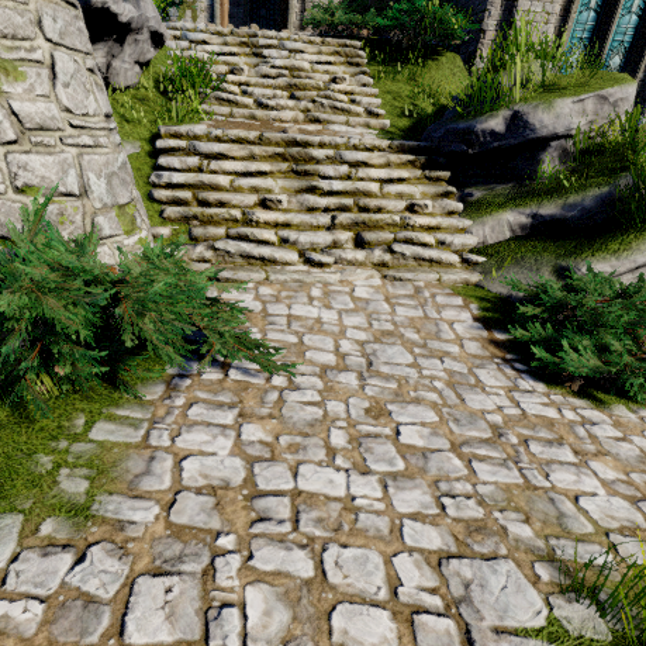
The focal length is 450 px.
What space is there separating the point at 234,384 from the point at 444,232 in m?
4.84

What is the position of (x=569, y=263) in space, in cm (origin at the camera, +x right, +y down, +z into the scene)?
(318, -73, 633)

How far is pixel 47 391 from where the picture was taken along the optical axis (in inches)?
128

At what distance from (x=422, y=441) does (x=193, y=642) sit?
2276mm

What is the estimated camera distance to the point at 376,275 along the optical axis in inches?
253

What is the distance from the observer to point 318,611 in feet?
6.84

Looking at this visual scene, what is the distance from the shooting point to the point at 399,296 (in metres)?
6.17

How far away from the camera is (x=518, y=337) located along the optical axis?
5.37 m

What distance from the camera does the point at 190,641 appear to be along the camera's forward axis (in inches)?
71.9

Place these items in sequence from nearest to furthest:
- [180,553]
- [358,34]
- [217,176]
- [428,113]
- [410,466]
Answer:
[180,553] → [410,466] → [217,176] → [428,113] → [358,34]

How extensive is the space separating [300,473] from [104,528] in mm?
1254

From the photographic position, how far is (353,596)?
220cm

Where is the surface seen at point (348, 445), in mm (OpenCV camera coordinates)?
(181, 934, 3353)

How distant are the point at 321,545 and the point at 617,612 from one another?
1.54 m

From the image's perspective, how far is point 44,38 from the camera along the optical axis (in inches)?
148

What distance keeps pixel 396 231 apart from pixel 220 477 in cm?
533

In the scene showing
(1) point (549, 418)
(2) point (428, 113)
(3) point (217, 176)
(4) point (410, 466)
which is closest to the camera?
(4) point (410, 466)

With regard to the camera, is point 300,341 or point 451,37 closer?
point 300,341

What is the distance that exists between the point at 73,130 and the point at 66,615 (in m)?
3.86

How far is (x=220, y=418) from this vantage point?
336 centimetres

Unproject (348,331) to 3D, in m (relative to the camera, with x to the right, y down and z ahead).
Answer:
(0.27, 0.12, 5.22)

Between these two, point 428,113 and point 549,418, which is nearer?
point 549,418

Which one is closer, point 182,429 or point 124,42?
point 182,429
